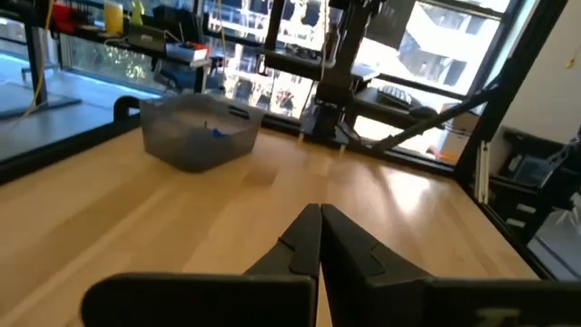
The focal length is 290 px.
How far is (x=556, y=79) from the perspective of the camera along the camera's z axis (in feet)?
9.33

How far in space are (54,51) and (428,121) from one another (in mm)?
4668

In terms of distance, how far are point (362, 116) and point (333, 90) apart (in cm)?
49.0

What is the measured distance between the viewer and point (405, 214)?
0.53 m

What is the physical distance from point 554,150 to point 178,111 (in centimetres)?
402.7

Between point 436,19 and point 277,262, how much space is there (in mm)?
3982

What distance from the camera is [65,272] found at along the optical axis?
26.4 cm

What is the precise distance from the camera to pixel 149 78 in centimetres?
359.6

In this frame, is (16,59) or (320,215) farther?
(16,59)

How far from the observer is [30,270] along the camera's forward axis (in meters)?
0.26

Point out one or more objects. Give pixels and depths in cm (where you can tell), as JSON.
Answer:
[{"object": "dark grey bin", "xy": [195, 132], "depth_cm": 45.4}, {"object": "blue block", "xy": [216, 133]}]

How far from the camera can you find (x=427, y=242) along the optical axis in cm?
45.8

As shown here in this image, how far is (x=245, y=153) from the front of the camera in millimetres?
602

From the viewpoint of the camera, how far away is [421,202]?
59.5cm

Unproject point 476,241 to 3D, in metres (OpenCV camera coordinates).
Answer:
(0.315, 0.129, 0.503)

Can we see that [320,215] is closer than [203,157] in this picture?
Yes

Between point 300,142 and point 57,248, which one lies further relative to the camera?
point 300,142

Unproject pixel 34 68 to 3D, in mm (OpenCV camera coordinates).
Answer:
(-2286, -861, 2563)
